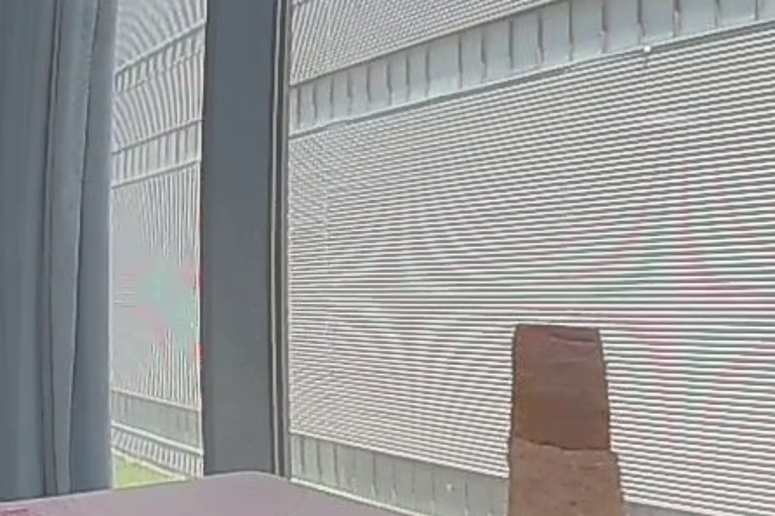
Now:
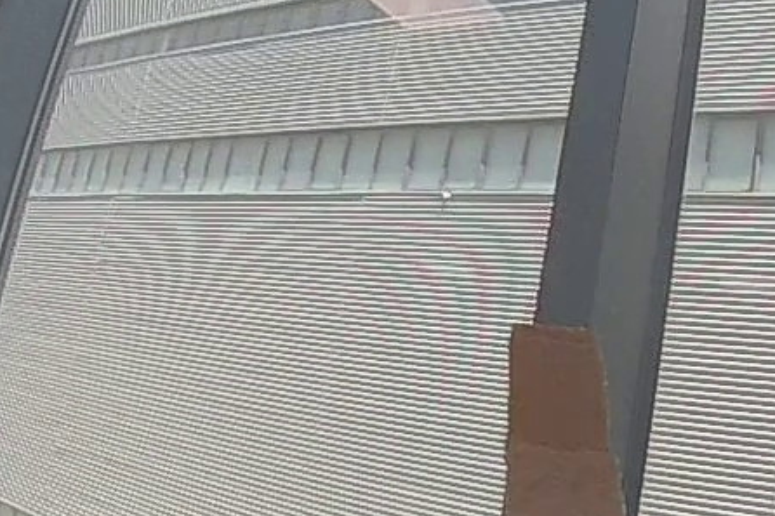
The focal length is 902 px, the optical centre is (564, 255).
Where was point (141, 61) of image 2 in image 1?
out of view
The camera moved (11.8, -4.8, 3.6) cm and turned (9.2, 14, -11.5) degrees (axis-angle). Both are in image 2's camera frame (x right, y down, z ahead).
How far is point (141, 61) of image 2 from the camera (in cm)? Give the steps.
Match in image 1: out of view, so can't triangulate
Depth by eye ≈ 161.3 cm
